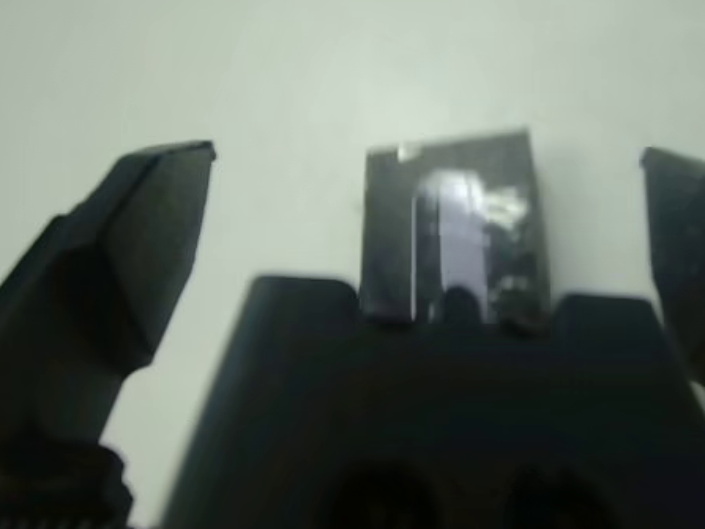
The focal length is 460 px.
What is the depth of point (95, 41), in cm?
27.0
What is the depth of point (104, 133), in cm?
23.6
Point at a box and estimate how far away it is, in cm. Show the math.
Location: (455, 206)
Edge pixels: (363, 246), (542, 229)
Apparent size = √((542 - 363)² + (246 - 229)²) = 180 px
Physical size ≈ 5.2 cm
Depth = focal length · physical size / apparent size = 460 · 5.2 / 180 = 13.3 cm
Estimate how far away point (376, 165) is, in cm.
15.0
